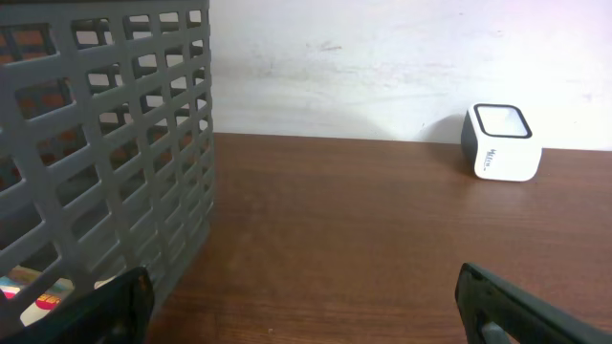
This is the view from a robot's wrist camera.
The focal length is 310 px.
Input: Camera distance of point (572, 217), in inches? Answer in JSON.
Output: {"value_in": 15.9}
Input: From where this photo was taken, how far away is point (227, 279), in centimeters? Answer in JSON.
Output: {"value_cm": 31.6}
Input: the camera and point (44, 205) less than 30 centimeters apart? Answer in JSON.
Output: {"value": true}
